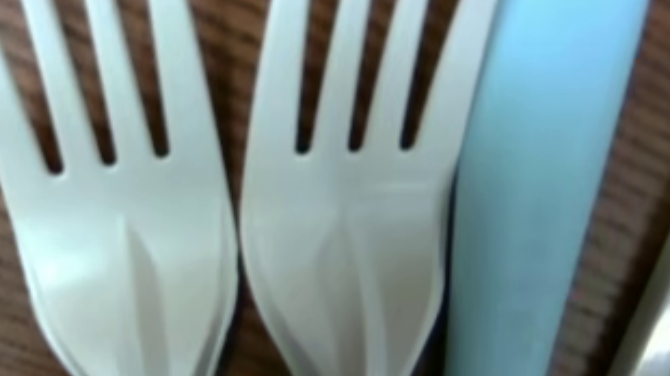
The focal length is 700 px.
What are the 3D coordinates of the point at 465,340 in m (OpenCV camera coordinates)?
(0.016, 0.020, 0.093)

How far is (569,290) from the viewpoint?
0.336ft

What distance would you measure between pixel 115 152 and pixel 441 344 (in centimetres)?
5.0

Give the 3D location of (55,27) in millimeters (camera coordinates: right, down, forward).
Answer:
(-33, -19, 80)

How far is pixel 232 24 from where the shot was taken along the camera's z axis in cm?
8.5

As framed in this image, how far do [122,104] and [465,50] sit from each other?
0.041 meters

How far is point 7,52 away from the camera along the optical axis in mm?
80

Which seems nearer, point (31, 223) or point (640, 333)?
point (31, 223)

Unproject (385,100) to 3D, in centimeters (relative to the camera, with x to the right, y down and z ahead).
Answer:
(0.6, -1.0, 8.8)

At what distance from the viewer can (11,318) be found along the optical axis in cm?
8.6

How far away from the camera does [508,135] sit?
0.289 ft

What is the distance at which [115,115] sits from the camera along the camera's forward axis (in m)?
0.083

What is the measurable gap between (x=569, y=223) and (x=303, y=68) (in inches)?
1.48

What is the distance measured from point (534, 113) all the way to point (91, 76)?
0.173ft

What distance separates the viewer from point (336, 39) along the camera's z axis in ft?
0.284

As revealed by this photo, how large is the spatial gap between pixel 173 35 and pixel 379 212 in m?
0.033

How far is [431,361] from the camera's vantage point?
0.098 meters

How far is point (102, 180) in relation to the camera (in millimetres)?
84
